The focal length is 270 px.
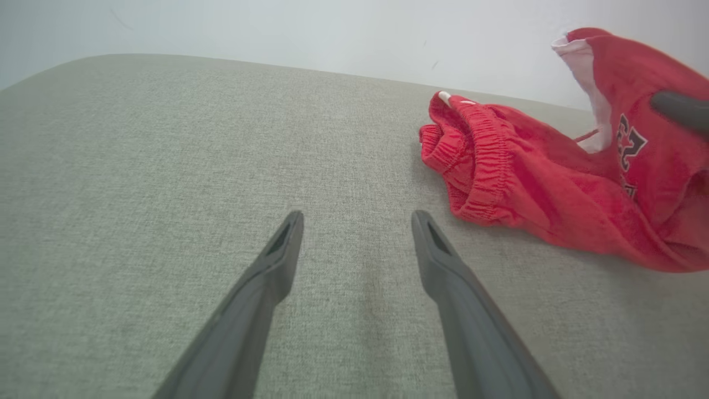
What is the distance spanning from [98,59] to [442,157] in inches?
17.15

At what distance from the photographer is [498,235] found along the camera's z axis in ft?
0.630

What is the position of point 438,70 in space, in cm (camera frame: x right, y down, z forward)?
(18.2, -30.5, 56.9)

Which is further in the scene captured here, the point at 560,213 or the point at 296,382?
the point at 560,213

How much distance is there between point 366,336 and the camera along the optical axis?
0.457 ft

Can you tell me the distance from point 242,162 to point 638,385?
293mm

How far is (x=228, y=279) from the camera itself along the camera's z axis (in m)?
0.146

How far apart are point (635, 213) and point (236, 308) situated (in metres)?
0.243

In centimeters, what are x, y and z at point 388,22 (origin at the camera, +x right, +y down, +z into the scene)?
(6.4, -36.4, 50.6)

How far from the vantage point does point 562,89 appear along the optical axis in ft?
2.007

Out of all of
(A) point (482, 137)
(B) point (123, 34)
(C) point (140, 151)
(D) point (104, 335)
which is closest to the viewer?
(D) point (104, 335)

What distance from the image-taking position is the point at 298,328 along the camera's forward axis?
13.7 cm

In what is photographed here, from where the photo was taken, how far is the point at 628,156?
0.583 feet

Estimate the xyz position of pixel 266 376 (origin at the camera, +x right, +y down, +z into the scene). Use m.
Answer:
(-0.040, 0.075, 0.120)

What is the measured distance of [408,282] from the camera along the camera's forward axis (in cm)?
15.9

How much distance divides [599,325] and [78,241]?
31.8 centimetres

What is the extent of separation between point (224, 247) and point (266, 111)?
15.6cm

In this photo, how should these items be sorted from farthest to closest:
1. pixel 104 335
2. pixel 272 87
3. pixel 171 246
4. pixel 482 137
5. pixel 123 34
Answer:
1. pixel 123 34
2. pixel 272 87
3. pixel 482 137
4. pixel 171 246
5. pixel 104 335

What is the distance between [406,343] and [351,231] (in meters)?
0.073

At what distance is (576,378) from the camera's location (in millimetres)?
141

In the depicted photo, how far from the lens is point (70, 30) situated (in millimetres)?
455

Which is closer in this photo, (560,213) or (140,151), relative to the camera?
(560,213)

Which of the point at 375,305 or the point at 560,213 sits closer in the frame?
the point at 375,305
